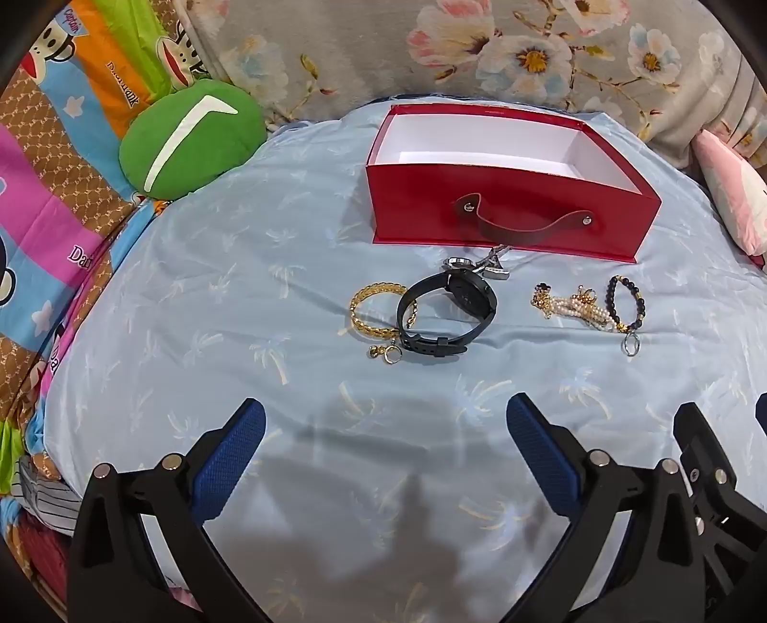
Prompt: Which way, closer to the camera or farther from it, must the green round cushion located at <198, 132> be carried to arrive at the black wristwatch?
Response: Closer

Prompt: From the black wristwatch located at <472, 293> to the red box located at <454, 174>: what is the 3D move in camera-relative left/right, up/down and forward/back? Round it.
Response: 0.01m left / 0.11m up / 0.01m forward

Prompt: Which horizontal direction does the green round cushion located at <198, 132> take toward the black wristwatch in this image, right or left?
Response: Right

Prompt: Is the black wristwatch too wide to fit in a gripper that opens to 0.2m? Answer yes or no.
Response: No

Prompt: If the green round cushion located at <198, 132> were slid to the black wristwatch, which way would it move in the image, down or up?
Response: Down

